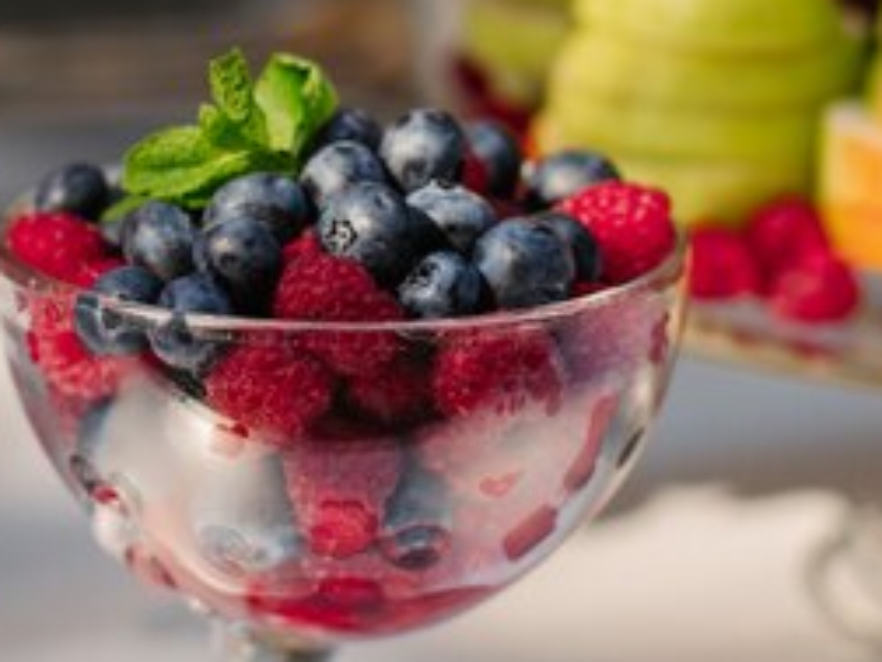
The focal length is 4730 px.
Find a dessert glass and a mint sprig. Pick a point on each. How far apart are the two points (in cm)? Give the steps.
Dessert glass: pixel (299, 586), depth ≈ 70.0 cm
Mint sprig: pixel (232, 131), depth ≈ 72.0 cm
Offset across the image ≈ 6.8 cm
Depth offset = 72.0 - 70.0 = 2.0 cm
Total distance = √(offset across the image² + depth offset²) = √(6.8² + 2.0²) = 7.1 cm
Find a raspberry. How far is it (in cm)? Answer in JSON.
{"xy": [498, 373], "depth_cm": 68.2}
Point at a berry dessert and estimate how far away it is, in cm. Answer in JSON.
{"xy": [337, 348], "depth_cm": 67.8}
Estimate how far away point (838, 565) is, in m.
0.946
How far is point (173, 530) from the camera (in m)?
0.702
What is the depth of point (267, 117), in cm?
72.6
